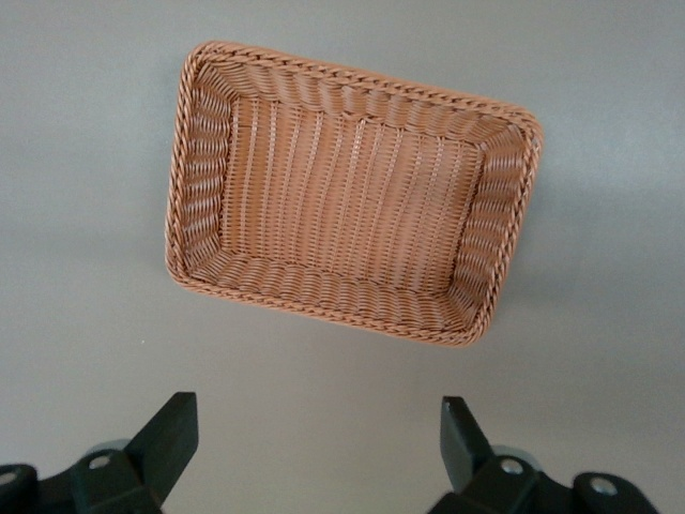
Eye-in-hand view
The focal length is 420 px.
Teleop here, how wide is the brown wicker basket so I can set the jaws? I need it in m. Answer in a sentence.
Answer: The true width of the brown wicker basket is 0.243 meters.
Figure out the length of the brown wicker basket. I need it in m. Answer in a sentence.
Answer: From one end to the other, the brown wicker basket is roughly 0.342 meters.
What's the camera depth reading for the brown wicker basket? I need it in m. Answer in a sentence.
Answer: Seen from the camera, the brown wicker basket lies at a depth of 0.459 meters.
